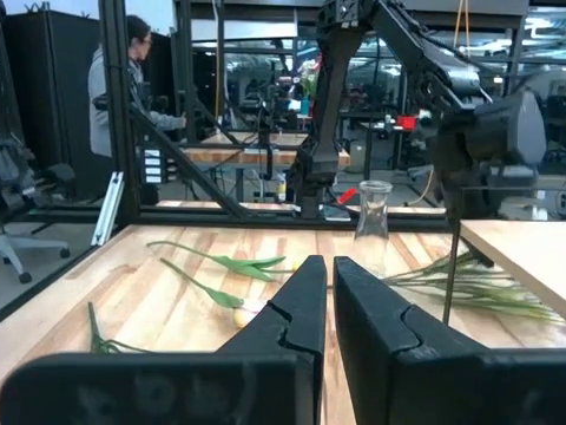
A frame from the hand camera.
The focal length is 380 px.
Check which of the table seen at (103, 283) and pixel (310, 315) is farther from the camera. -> the table seen at (103, 283)
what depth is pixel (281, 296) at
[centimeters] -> 7.9 centimeters
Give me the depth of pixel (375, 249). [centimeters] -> 53.2 centimeters
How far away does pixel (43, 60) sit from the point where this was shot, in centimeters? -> 321.5 centimeters
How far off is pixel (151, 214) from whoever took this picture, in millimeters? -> 797 millimeters
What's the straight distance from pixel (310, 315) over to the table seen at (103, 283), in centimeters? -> 54.3 centimeters
